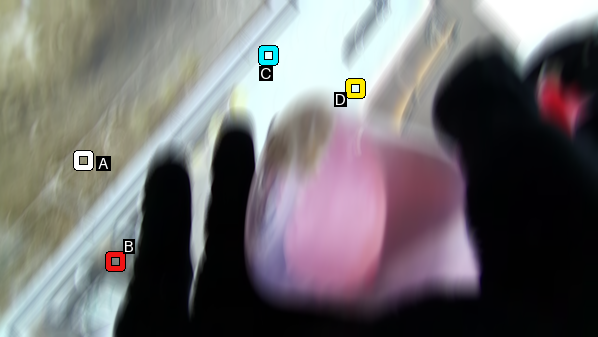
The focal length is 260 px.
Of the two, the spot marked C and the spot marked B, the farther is the spot marked C.
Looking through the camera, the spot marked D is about 27.3 inches away.
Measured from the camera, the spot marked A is 10.0 inches away.
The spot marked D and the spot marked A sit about 24.4 inches from each other.
